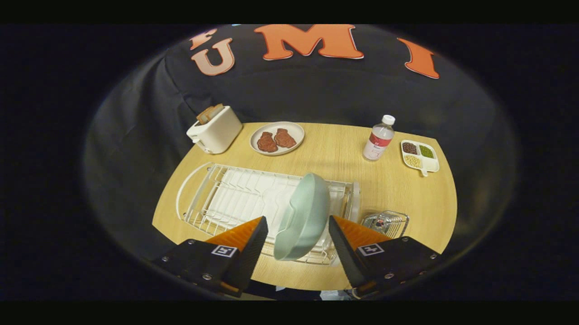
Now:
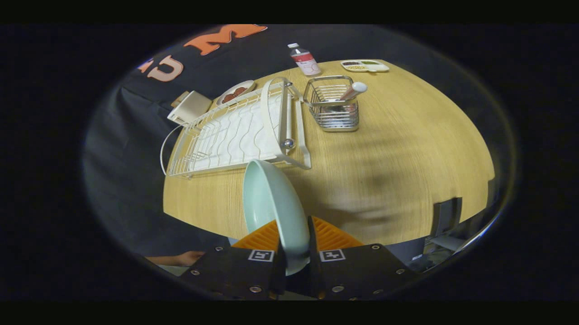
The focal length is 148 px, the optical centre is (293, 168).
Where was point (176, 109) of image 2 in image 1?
[203, 128]
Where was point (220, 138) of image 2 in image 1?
[251, 203]
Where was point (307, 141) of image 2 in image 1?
hidden
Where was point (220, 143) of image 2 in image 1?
[249, 210]
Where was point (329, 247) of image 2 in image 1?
on the gripper
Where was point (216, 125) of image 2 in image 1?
[244, 178]
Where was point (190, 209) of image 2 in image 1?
hidden
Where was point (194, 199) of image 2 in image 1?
hidden
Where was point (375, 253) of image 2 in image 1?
on the gripper
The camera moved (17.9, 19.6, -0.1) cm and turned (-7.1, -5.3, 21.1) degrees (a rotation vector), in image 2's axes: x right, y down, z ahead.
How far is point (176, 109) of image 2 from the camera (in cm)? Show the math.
Match in image 1: (203, 128)
Lens distortion: too large to triangulate
Depth ≈ 42.3 cm
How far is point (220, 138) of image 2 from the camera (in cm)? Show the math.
Match in image 1: (251, 203)
Lens distortion: too large to triangulate
Depth ≈ 40.3 cm
